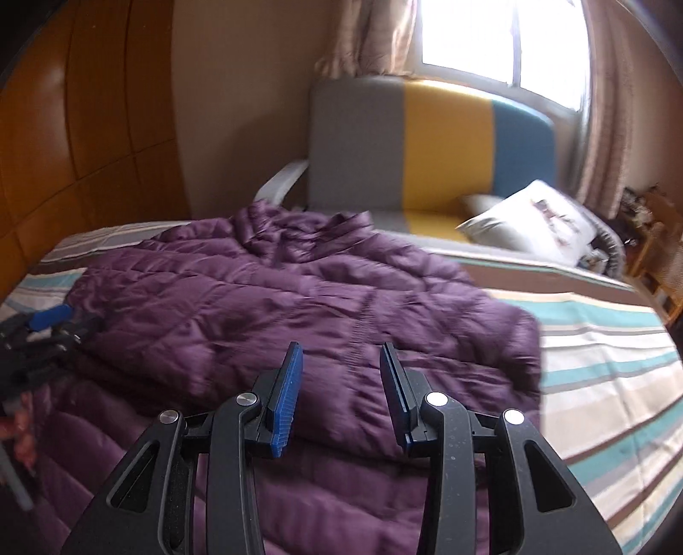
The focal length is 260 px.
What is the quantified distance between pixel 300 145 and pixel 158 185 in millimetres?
856

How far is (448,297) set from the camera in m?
0.232

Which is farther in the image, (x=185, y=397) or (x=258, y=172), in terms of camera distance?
(x=258, y=172)

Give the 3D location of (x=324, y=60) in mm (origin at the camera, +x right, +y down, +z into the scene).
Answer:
(-81, -980, 829)

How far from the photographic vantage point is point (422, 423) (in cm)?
7.1

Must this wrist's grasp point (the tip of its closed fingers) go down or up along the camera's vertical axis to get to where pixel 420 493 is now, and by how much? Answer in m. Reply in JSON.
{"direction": "down", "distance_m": 0.083}

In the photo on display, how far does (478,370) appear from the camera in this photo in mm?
173

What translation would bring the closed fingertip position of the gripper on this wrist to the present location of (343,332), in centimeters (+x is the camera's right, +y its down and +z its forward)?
(-0.1, -0.4, 5.2)

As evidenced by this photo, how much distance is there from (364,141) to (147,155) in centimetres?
115.7

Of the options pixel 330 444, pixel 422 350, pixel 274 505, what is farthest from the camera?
pixel 422 350

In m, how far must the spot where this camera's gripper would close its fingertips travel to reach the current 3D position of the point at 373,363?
0.046

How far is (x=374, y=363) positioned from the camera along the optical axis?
0.552ft

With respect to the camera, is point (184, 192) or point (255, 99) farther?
point (184, 192)

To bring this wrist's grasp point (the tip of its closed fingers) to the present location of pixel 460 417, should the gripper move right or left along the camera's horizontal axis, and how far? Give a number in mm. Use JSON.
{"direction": "right", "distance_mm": 34}

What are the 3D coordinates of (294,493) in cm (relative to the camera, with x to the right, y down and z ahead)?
(-2.6, 11.1, 10.7)

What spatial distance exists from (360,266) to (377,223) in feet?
2.121

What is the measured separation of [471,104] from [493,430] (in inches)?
44.46

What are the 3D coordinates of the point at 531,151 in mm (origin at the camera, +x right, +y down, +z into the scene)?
(811, -577, 803)

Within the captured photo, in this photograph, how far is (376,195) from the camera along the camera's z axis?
0.964m

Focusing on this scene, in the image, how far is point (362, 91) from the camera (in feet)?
2.626

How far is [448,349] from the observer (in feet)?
0.609

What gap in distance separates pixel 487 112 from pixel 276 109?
987 mm

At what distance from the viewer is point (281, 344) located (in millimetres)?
154

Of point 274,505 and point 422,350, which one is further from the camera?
point 422,350

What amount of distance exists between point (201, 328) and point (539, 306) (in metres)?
0.351

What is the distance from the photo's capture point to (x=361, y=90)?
799mm

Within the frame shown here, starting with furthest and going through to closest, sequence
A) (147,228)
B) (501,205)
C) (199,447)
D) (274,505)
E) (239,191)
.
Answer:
(239,191), (501,205), (147,228), (274,505), (199,447)
